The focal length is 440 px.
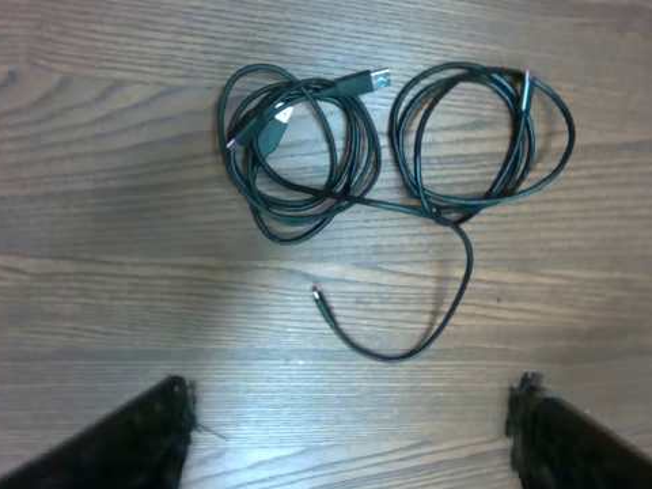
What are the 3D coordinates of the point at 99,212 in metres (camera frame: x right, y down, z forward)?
(-0.157, -0.022, 0.318)

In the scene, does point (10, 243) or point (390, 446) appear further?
point (390, 446)

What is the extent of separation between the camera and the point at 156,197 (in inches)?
12.62

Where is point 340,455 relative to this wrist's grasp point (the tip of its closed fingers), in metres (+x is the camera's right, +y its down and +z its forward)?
(0.007, 0.151, 0.290)

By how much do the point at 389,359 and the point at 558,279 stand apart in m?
0.166

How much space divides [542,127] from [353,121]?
157mm

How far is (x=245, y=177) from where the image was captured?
12.62 inches

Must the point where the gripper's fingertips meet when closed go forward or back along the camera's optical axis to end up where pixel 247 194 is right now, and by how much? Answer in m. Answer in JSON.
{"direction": "forward", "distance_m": 0.209}

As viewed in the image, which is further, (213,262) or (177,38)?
(213,262)

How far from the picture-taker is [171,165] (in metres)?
0.317

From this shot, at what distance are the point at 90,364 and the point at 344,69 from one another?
0.287 m

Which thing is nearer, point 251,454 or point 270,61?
point 270,61

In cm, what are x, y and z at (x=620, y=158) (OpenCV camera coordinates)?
(25.2, -7.4, 35.8)

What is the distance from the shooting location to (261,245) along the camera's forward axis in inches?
13.27

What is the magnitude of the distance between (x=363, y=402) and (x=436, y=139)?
22.7cm

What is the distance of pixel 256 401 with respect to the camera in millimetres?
364

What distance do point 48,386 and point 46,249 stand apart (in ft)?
0.344

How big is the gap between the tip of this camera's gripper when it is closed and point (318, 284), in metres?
0.254

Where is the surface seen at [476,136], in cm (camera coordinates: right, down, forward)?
(11.8, -8.5, 33.9)

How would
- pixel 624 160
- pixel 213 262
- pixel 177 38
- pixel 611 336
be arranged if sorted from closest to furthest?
pixel 177 38, pixel 213 262, pixel 624 160, pixel 611 336

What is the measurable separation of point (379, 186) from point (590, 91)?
0.191 metres

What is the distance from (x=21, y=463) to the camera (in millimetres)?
350

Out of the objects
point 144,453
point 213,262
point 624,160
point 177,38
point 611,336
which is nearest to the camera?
point 144,453

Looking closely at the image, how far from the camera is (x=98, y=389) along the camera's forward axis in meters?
0.345

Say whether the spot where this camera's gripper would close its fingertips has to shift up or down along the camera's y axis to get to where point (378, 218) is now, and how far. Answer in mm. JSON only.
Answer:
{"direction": "up", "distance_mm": 55}

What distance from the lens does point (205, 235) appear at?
33.0 cm

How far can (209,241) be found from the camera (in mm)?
332
